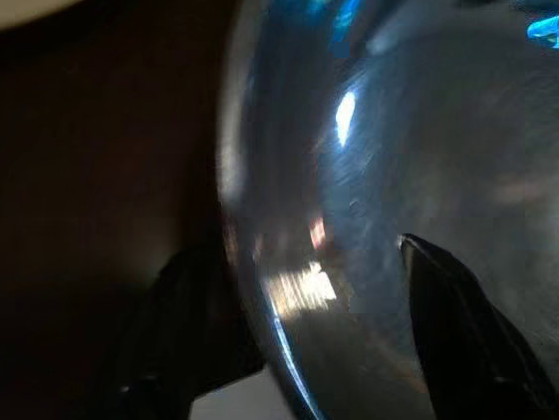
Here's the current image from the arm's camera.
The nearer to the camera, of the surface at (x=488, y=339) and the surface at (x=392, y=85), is the surface at (x=488, y=339).
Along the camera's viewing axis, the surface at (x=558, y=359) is 12.4 cm out.
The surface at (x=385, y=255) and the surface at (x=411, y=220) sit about 1.5 cm from each other.
